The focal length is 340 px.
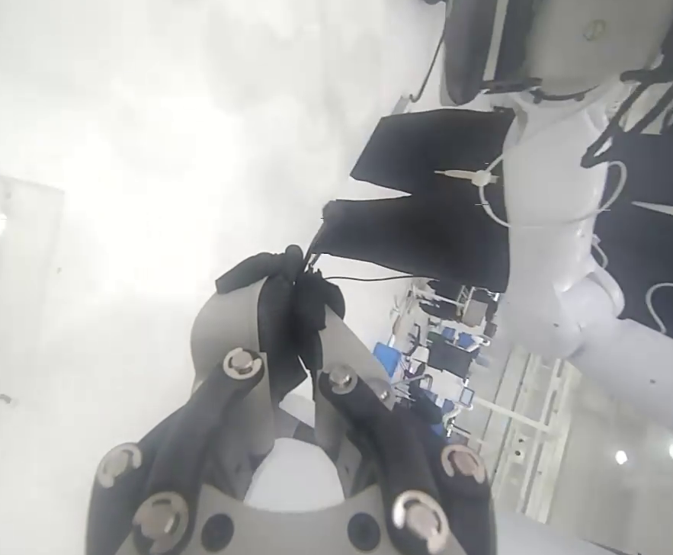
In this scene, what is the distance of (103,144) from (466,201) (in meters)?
0.627

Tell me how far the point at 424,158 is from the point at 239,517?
765 mm

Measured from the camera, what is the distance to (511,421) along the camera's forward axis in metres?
4.850

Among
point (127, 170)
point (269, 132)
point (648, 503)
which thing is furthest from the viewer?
point (648, 503)

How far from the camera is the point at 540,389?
474.2 centimetres

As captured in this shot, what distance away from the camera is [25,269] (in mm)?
163

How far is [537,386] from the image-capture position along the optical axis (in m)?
4.763

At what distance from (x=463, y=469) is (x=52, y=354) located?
8.97 inches

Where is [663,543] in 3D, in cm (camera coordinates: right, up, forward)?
(332.3, -276.0, 382.3)

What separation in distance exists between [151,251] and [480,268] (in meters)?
0.604

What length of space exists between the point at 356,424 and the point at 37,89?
8.15 inches

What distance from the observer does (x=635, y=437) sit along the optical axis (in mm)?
4137

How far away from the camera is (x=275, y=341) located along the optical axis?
11.1 cm

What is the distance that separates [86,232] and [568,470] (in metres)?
5.649

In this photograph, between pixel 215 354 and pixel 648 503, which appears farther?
pixel 648 503

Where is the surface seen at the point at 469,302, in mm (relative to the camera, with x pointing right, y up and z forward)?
(1734, -354, 4792)

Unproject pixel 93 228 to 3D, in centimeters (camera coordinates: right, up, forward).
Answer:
(-14.7, 2.9, 18.9)

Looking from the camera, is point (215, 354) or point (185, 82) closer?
point (215, 354)

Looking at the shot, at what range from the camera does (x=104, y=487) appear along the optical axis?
0.061 m

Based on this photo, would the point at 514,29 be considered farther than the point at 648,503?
No

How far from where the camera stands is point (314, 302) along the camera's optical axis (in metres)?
0.122

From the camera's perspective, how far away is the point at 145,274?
229 mm

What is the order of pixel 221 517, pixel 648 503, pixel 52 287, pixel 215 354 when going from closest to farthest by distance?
pixel 221 517
pixel 215 354
pixel 52 287
pixel 648 503
